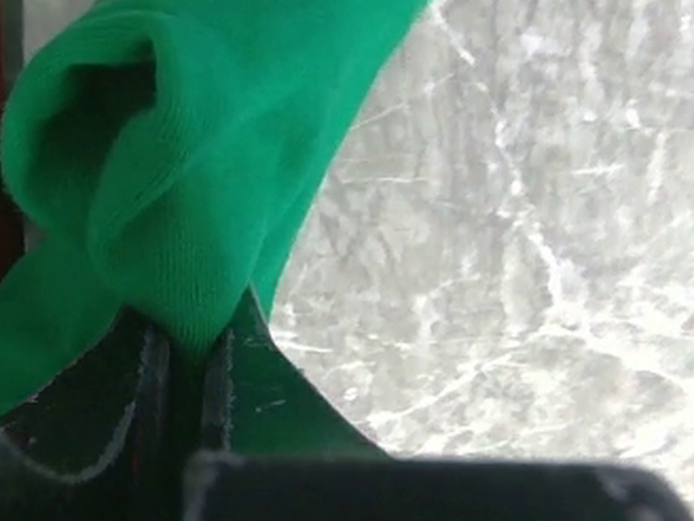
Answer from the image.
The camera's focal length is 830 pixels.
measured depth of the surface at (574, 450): 21.0 inches.
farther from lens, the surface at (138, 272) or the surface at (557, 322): The surface at (557, 322).
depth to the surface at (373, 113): 13.9 inches.
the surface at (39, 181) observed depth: 5.7 inches.
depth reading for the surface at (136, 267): 4.8 inches.
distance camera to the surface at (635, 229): 17.9 inches.
